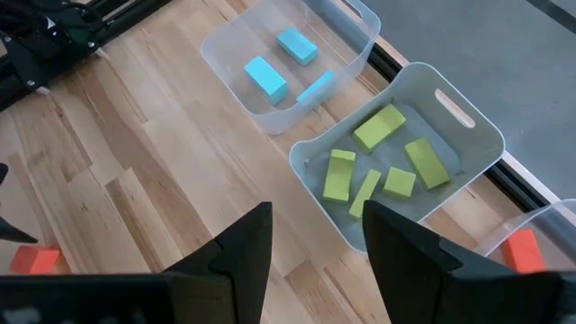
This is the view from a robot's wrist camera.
How long is the lime green block at (384, 122), as best you can tell, in cm? No need to be exact.
=> 6 centimetres
Determine whether the light blue block at (299, 46) is narrower than 1.7 centimetres.
=> no
Is the lime green block at (384, 122) small enough across to fit a 5 centimetres opening?
=> yes
Which has the larger distance to the camera, the light blue block at (299, 46) or the lime green block at (384, 122)?
=> the light blue block
how far between the lime green block at (384, 122) and the light blue block at (299, 46)
I need it in cm. No need to be exact.
=> 17 centimetres
